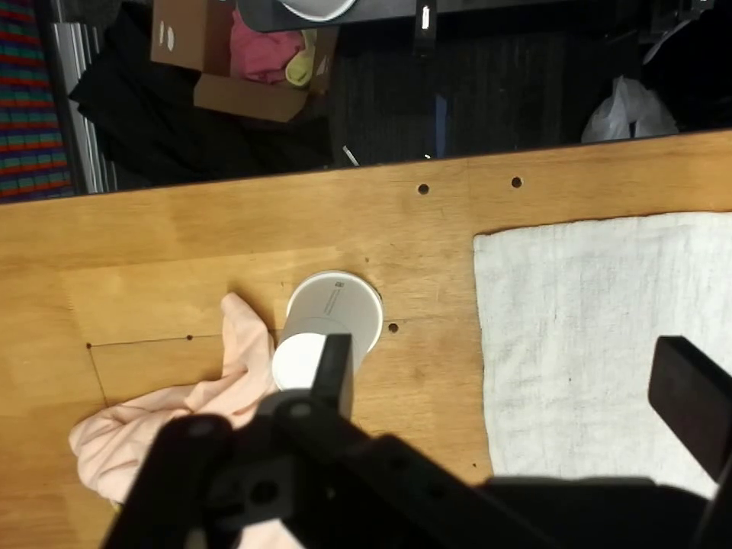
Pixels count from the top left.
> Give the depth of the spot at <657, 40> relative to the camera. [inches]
22.9 in
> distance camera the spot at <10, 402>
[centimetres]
60.9 cm
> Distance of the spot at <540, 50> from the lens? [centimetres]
134.2 cm
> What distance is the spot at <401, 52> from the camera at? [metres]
1.376 m
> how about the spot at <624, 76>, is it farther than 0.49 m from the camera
yes
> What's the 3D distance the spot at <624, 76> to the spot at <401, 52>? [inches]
20.6 in
